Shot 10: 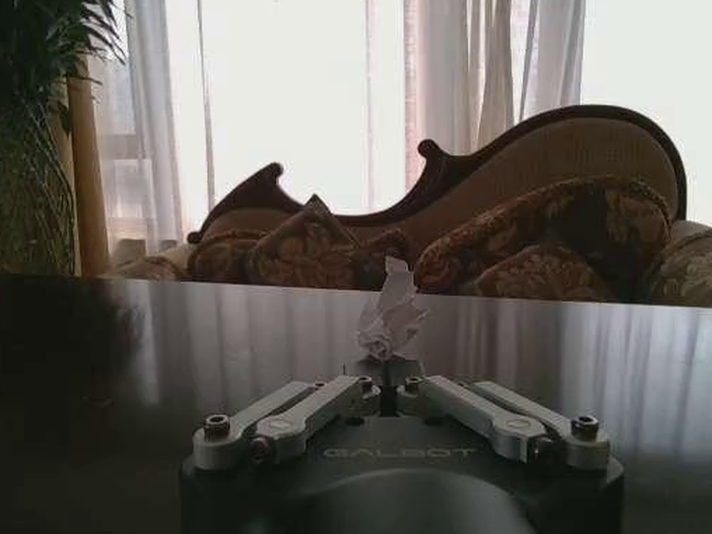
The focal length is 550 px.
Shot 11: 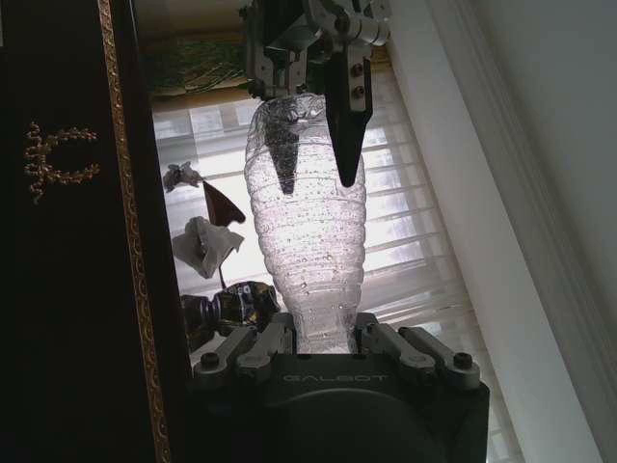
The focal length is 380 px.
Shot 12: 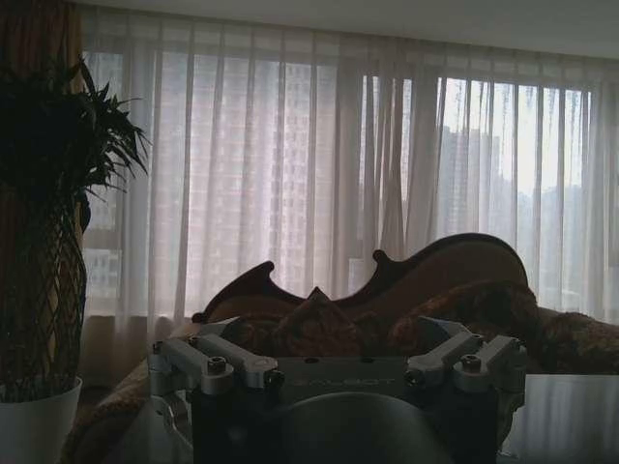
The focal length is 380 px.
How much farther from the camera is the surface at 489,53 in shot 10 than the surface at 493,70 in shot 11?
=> 0.67 m.
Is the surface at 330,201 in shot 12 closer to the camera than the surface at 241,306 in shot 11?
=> Nope.
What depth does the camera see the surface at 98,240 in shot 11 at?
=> 0.35 m.
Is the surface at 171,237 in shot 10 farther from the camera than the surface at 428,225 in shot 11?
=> Yep.
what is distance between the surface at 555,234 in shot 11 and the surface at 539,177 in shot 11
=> 0.23 m.
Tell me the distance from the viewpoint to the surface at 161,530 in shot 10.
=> 0.26 m.
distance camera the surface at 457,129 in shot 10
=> 2.34 m.
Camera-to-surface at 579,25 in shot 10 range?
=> 2.17 m.
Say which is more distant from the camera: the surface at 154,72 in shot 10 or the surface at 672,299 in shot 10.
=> The surface at 154,72 in shot 10.
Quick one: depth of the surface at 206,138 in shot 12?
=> 2.37 m.
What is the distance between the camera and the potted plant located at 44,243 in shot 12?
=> 1.57 m.
